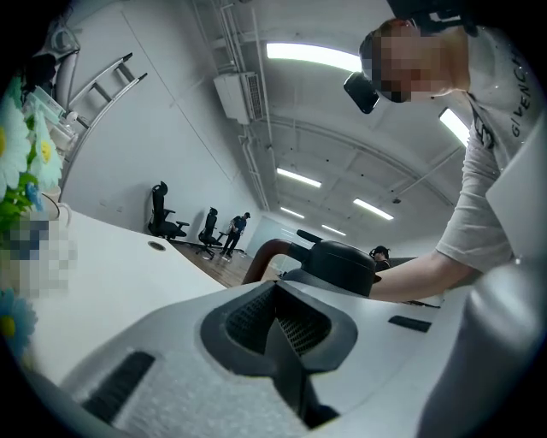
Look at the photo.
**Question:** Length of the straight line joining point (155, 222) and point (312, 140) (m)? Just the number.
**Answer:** 3.60

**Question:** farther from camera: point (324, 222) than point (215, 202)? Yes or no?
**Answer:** Yes.

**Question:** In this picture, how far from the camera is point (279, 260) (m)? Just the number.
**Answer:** 5.27

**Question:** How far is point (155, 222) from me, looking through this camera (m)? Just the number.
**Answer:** 1.57

